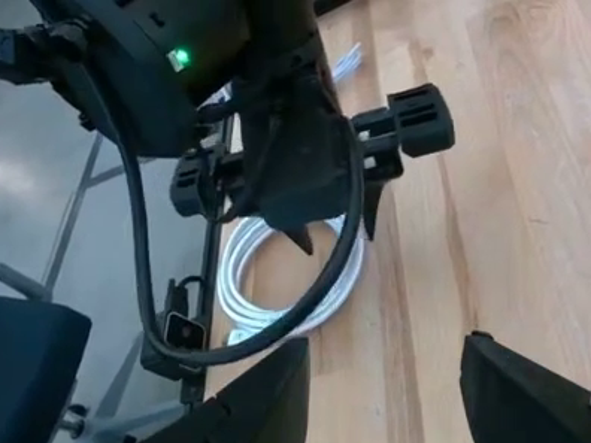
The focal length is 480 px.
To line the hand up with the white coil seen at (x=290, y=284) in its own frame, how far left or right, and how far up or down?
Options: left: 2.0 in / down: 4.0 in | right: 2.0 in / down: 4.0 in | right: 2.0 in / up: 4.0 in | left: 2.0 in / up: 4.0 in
left: 2.0 in / down: 4.0 in
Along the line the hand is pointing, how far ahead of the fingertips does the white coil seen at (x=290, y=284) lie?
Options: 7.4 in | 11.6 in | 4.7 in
11.6 in
